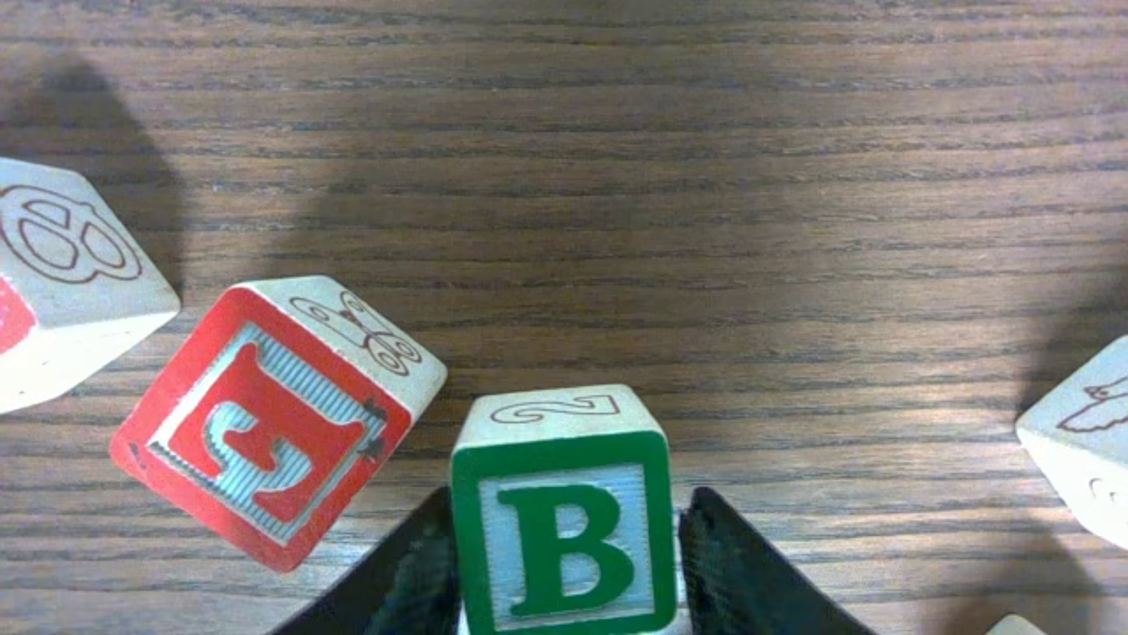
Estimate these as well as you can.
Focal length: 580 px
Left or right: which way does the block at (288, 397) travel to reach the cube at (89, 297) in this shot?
Left.
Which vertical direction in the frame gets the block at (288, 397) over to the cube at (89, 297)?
Up.
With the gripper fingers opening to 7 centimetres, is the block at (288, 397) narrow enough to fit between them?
Yes.
